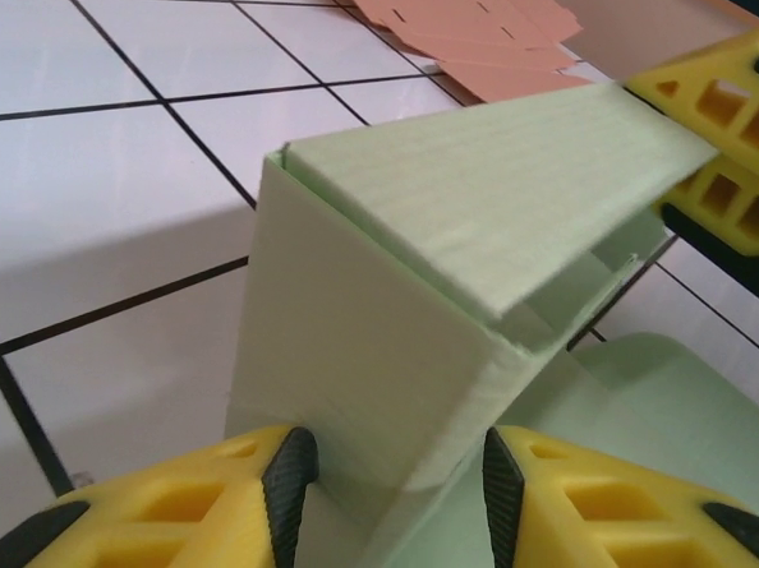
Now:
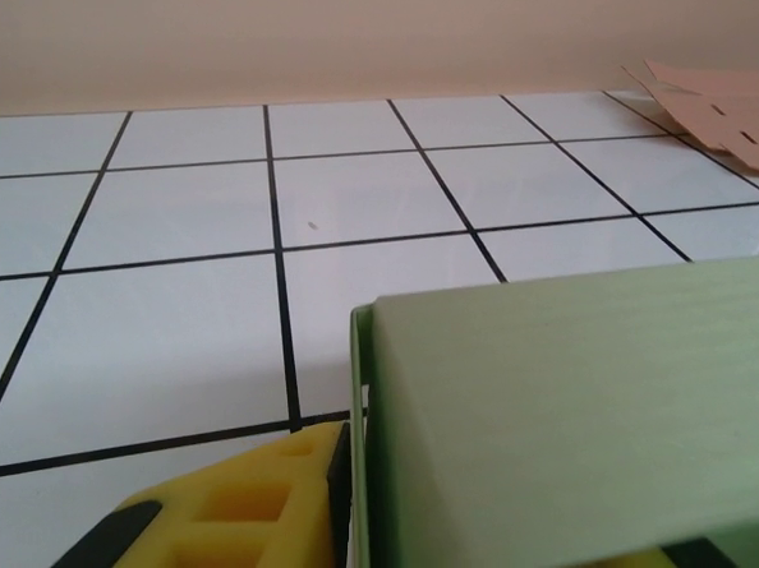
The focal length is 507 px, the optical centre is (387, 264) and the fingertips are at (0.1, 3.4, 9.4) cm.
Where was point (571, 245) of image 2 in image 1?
[271, 115]
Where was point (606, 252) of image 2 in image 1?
[301, 120]
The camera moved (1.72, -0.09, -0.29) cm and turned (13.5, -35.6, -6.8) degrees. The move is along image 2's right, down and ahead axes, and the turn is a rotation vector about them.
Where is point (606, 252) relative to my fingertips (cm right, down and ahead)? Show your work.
Match in image 1: (301, 120)
Lens distortion: small
Corrected for the turn = (301, 120) rotated by (-13.5, 35.6, 6.8) degrees = (644, 249)
Shift in x = 644 - 606 = 38 px
Pixels from centre = 644 - 387 = 257 px
Depth = (focal length * move right - pixels from centre * move ahead) / shift = (507 * 1.72 - 257 * (-0.29)) / 38 = (872.04 - (-74.53)) / 38 = 946.57 / 38 = 24.9 cm
Right of the camera = (x - centre x) * depth / focal length = (606 - 387) * 24.9 / 507 = 10.8 cm
Down from the camera = (y - centre y) * depth / focal length = (252 - 264) * 24.9 / 507 = -0.6 cm
Offset = (right, down, depth) - fingertips = (10.8, -0.6, 24.9) - (0.1, 3.4, 9.4) = (10.7, -4.0, 15.5) cm
Would closing now pinch that exact spot? no
